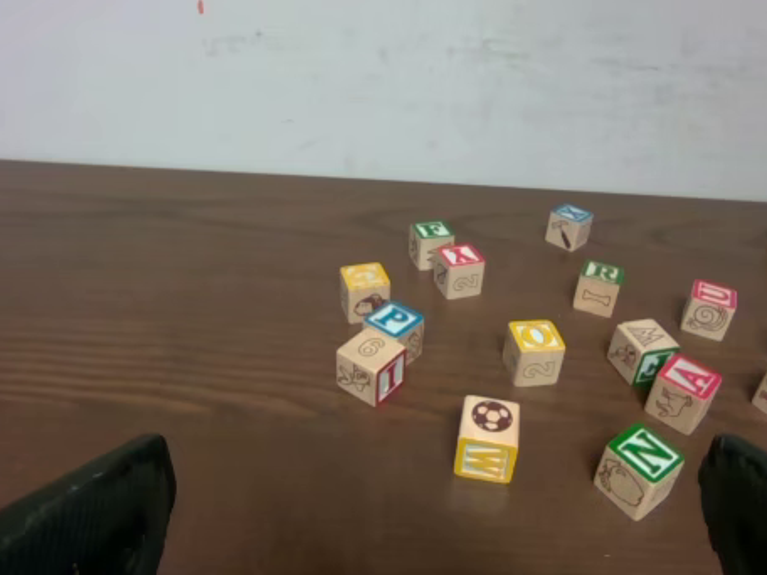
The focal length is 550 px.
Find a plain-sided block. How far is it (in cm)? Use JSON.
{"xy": [599, 286], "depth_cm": 41.1}
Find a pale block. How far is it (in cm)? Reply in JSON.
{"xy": [486, 451], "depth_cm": 27.4}
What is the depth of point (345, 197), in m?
0.57
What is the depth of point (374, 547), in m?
0.25
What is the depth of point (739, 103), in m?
0.58
